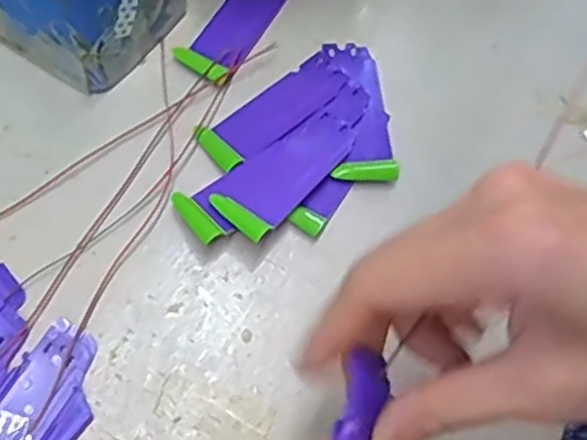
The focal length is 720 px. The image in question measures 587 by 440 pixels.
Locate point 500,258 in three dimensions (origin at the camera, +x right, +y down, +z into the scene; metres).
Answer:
(0.049, 0.010, 0.180)

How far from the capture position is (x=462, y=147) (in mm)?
367

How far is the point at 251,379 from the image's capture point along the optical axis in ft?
1.003

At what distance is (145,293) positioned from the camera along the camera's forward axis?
1.031 feet

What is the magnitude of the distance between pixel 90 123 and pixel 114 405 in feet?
0.455

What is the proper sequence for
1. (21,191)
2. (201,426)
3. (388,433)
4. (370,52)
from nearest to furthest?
1. (388,433)
2. (201,426)
3. (21,191)
4. (370,52)

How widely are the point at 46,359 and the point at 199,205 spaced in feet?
0.317

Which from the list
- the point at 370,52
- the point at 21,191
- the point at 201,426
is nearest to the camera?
the point at 201,426

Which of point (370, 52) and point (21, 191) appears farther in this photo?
point (370, 52)

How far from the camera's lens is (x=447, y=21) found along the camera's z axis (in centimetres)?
40.0

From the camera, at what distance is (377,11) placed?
39.3 centimetres

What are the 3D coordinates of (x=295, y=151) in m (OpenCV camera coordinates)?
(-0.001, -0.032, 0.347)

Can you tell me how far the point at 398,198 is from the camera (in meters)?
0.348

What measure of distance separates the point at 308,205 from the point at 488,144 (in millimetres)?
98

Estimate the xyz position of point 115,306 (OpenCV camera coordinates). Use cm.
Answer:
(-8.0, 3.9, 31.0)

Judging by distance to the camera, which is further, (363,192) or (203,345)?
(363,192)

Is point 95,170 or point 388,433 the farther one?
point 95,170

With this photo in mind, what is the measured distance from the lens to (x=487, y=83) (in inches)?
15.37

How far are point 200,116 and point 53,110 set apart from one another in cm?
7.2

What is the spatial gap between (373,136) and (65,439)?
0.200m

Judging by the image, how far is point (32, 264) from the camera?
310 millimetres

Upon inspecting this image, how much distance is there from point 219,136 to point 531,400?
205 mm

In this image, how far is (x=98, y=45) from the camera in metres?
0.330
